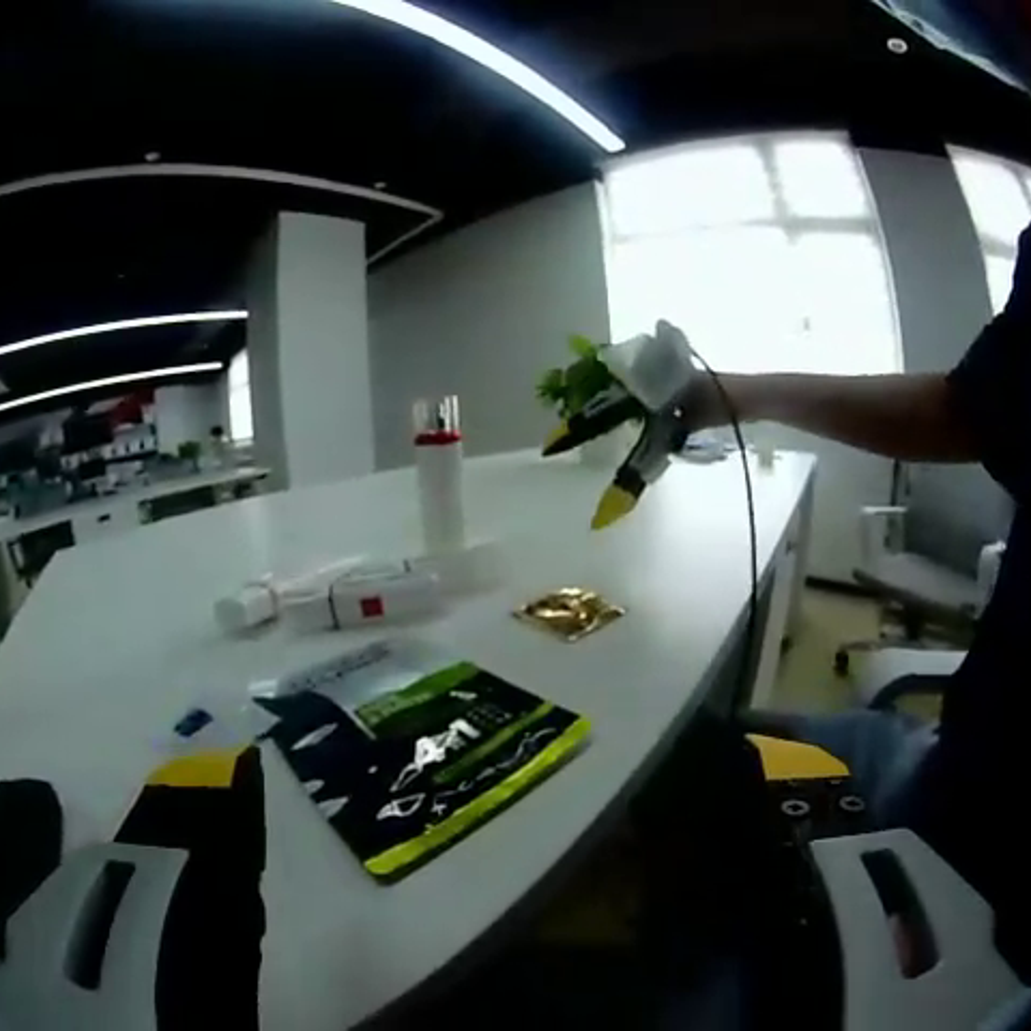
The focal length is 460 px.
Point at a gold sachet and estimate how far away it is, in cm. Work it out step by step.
Position in the image: (568, 611)
Opposite edges: (514, 614), (621, 614)
Apparent size = 621 - 514 = 107 px
Physical size ≈ 7.7 cm
Distance from the camera = focal length × physical size / apparent size = 460 × 7.7 / 107 = 33.1 cm
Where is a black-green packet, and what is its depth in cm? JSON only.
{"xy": [422, 750], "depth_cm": 18.5}
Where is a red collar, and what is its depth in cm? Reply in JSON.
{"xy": [437, 439], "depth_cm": 43.4}
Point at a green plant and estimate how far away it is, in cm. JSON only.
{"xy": [572, 383], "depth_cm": 114.9}
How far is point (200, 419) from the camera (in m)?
4.42
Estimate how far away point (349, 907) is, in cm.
10.7
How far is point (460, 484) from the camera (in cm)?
45.2
